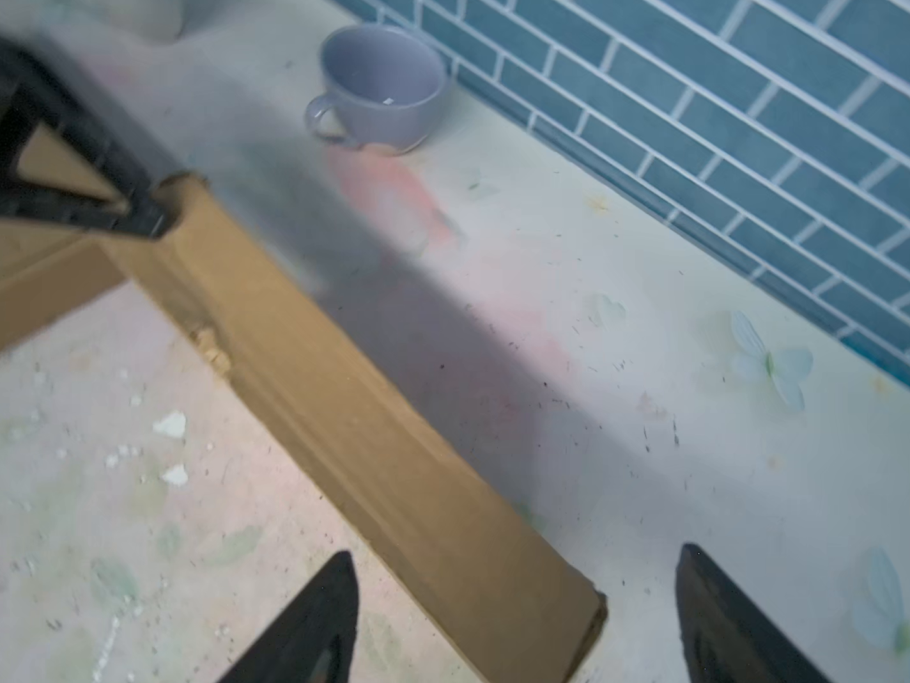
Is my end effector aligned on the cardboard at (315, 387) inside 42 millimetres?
no
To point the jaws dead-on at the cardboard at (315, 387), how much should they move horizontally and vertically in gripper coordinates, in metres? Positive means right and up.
(-0.084, -0.021)
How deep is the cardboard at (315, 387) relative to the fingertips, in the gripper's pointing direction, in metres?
0.097
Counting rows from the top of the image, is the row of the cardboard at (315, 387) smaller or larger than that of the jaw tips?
smaller
